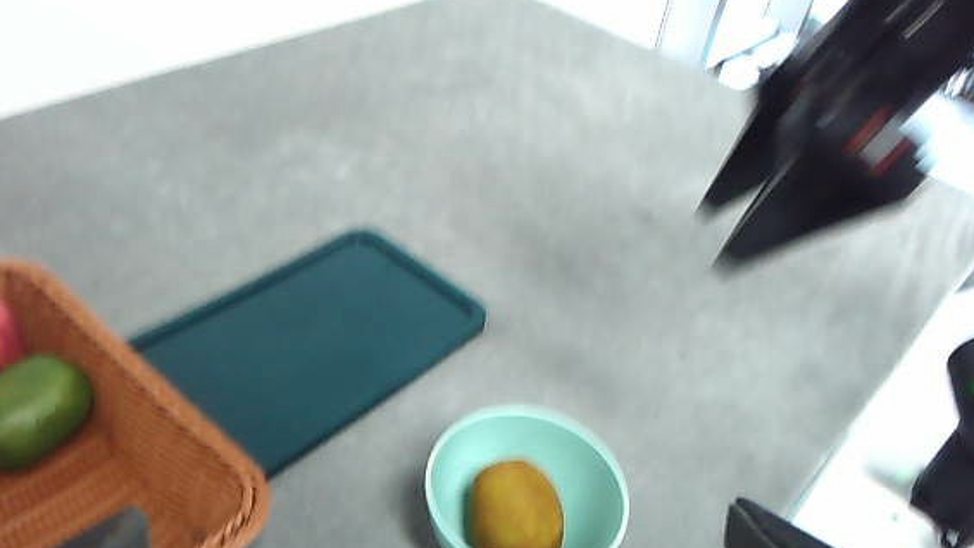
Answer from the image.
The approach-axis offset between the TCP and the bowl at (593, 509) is 31.1cm.
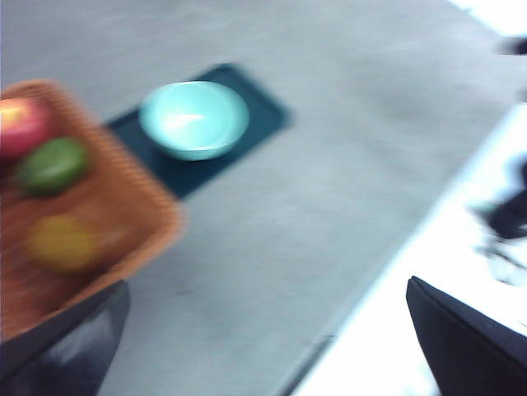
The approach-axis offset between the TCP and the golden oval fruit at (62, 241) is 24.0cm.
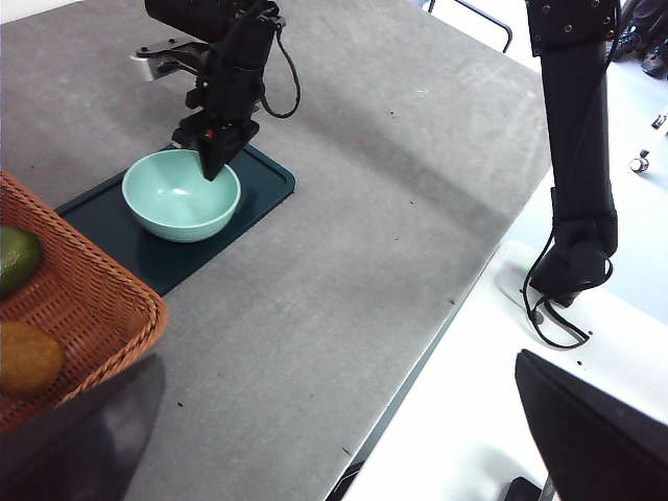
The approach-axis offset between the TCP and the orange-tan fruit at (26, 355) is 22.6cm.
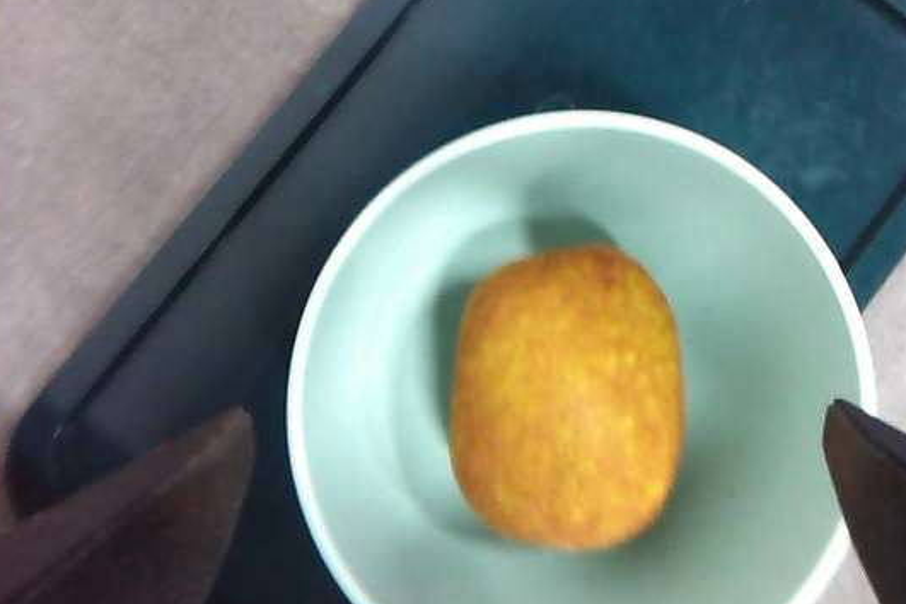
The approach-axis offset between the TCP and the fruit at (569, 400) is 4.3cm.
